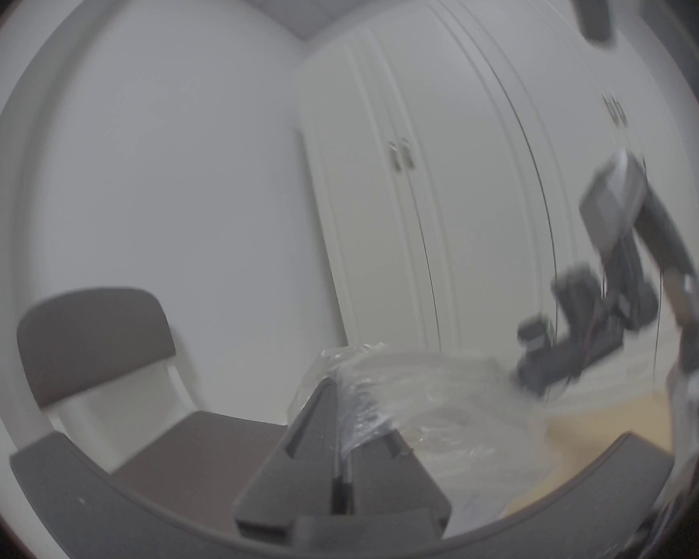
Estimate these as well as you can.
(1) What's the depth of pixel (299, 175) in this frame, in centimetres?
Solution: 107.8 centimeters from the camera.
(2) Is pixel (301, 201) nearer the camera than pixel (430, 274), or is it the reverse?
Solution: Pixel (430, 274) is closer.
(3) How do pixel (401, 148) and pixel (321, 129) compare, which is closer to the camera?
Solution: Should be pixel (401, 148).
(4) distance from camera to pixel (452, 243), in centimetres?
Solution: Close to 61.8 centimeters.
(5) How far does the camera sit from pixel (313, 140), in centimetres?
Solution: I'd say 80.9 centimeters.
